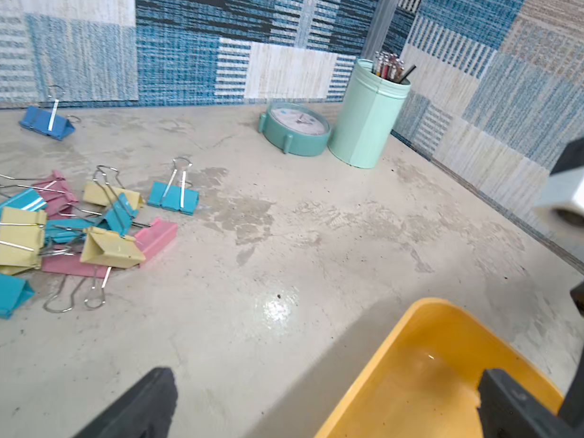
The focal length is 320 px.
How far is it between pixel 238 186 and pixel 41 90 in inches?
11.86

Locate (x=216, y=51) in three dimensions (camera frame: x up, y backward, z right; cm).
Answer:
(29.0, -59.6, -13.5)

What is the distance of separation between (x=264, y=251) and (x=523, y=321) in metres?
0.347

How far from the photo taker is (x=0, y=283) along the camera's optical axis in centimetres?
27.2

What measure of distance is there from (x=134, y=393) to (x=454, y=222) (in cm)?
54.8

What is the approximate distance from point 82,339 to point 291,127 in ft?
1.298

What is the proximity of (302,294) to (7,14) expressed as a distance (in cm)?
47.4

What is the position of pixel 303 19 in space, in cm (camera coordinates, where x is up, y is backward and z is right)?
(39.7, -66.0, 2.8)

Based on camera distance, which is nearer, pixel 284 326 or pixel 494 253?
pixel 284 326

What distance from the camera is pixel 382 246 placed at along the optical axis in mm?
433

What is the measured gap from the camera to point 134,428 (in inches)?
3.27

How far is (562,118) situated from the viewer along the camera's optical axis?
0.528 metres

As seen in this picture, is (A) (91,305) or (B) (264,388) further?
(A) (91,305)

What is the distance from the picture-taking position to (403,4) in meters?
0.711

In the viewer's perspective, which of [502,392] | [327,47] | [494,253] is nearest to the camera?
[502,392]

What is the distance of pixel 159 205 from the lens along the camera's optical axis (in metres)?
0.382

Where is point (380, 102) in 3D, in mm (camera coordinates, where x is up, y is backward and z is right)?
(183, -508, 149)

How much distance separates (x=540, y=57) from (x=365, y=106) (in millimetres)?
358

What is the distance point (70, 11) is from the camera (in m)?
0.449

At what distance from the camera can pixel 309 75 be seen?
0.754 m

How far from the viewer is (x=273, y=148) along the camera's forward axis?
1.819ft

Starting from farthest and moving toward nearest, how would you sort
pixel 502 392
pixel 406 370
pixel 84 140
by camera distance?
1. pixel 84 140
2. pixel 406 370
3. pixel 502 392
